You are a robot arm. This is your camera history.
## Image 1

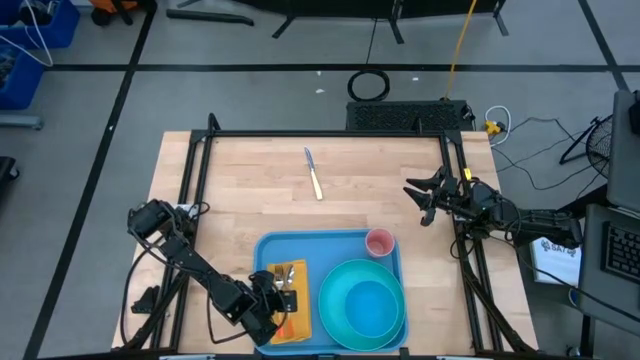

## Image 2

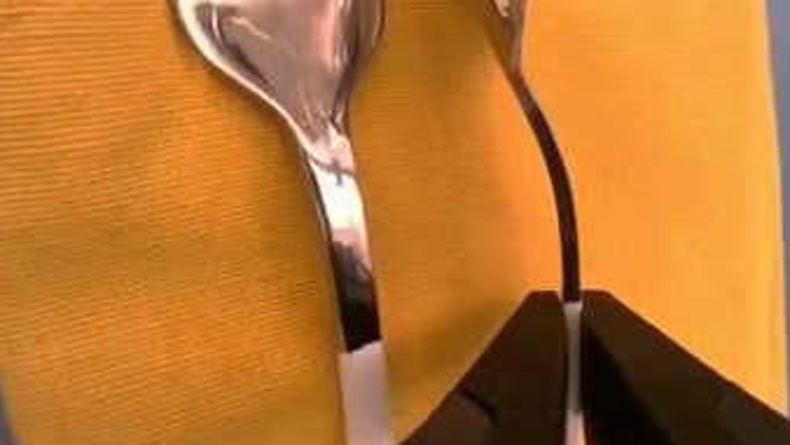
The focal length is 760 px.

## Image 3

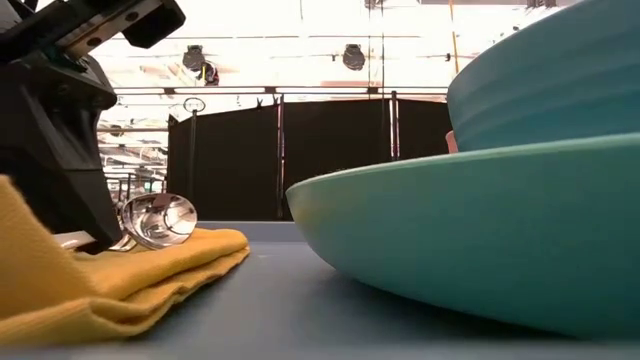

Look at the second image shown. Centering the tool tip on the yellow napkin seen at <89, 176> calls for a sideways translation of 53 millimetres to the left.
